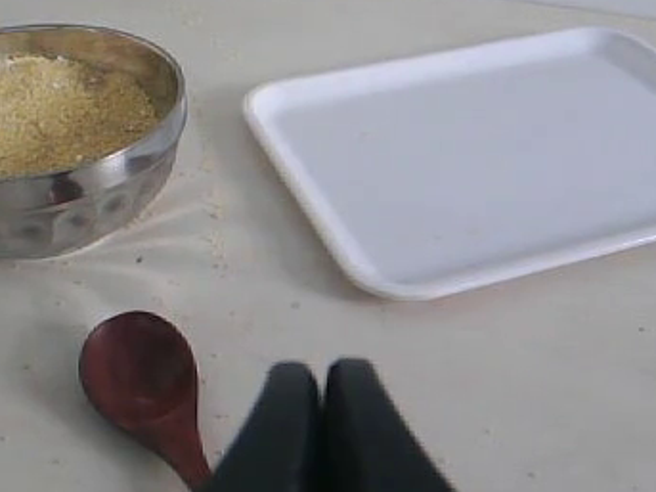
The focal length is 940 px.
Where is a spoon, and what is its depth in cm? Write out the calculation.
Pixel: (134, 364)
Edge pixels: (126, 433), (192, 355)
Apparent size = sqrt((192 - 126)^2 + (433 - 355)^2) = 102 px
Actual size ≈ 4.0 cm
Depth = focal length * actual size / apparent size = 940 * 4.0 / 102 = 36.9 cm
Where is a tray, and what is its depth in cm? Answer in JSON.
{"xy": [450, 173], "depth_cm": 48.3}
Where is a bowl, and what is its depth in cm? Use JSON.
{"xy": [50, 215], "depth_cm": 37.4}
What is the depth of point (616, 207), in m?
0.462
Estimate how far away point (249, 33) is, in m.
0.619
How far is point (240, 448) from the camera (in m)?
0.092
